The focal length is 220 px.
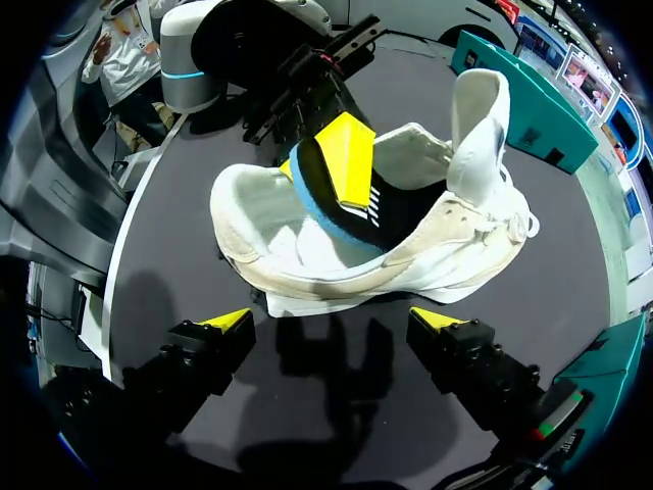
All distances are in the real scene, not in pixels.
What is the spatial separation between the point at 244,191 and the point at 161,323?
7.56 inches

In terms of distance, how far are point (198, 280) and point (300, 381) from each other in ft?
0.453

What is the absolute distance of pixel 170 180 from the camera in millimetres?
244

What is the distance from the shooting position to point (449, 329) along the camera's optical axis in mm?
70

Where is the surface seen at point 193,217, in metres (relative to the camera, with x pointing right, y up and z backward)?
(-0.161, 0.019, -0.217)

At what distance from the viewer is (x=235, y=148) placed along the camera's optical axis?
260 millimetres

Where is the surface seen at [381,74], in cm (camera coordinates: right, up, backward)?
(10.5, 33.6, -35.3)

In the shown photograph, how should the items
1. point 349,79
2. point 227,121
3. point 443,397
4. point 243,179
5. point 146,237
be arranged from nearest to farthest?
point 243,179 → point 443,397 → point 146,237 → point 227,121 → point 349,79

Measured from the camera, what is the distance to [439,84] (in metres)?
0.351

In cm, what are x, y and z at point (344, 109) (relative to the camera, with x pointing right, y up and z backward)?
(0.6, 5.6, -8.5)

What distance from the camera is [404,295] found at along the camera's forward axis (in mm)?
180

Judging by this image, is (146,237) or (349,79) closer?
(146,237)

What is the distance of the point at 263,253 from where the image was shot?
0.330 ft

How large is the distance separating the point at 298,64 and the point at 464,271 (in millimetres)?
176

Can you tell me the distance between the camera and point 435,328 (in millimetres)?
79

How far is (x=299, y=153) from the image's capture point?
3.38 inches

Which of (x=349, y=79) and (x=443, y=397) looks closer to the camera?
(x=443, y=397)

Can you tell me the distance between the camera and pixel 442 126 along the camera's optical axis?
279 millimetres

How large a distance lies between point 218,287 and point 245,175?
5.26 inches

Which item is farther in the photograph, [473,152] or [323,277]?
[323,277]

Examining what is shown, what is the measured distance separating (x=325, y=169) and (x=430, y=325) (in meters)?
0.083

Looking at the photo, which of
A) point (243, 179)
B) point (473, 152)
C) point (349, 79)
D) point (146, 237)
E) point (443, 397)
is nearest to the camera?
point (473, 152)

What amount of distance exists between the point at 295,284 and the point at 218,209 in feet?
0.173
